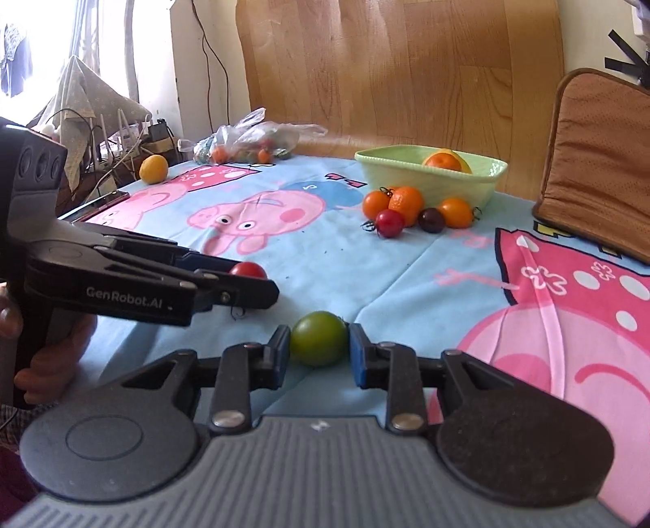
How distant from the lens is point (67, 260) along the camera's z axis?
92mm

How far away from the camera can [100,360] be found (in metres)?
0.159

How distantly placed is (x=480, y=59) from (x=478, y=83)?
0.042 m

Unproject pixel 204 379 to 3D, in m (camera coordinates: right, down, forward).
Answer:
(-0.036, 0.038, 0.087)

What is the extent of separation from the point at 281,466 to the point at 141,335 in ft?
0.589

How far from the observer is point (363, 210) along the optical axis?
0.304 metres

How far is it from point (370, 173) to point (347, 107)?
12.86 inches

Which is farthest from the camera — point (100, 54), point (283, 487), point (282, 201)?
point (100, 54)

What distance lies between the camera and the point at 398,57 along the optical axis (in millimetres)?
437

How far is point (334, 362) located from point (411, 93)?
0.502 metres

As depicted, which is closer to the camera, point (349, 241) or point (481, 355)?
point (481, 355)

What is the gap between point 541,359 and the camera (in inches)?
5.10

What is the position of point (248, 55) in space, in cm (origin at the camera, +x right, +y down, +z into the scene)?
(-18.8, -55.7, 67.5)

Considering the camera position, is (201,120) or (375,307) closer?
(375,307)

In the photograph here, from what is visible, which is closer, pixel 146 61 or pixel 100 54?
pixel 146 61

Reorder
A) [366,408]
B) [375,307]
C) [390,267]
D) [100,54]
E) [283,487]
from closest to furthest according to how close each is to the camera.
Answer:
[283,487]
[366,408]
[375,307]
[390,267]
[100,54]

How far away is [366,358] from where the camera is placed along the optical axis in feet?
0.328

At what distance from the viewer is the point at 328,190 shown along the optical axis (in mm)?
397

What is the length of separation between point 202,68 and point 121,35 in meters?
0.490

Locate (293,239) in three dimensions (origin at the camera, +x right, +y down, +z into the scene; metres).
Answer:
(-0.022, -0.019, 0.279)

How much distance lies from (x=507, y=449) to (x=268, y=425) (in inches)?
1.84

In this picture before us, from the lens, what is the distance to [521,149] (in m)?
0.384

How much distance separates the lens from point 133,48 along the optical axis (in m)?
0.790
